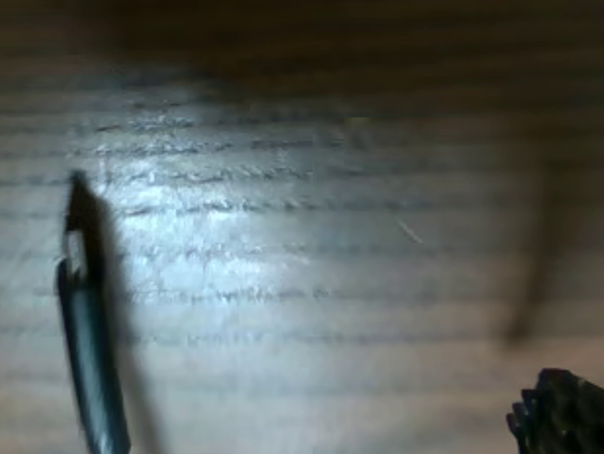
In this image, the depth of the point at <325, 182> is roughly 86 millimetres.
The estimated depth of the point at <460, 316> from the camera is 104 millimetres.
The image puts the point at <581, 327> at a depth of 109 millimetres.
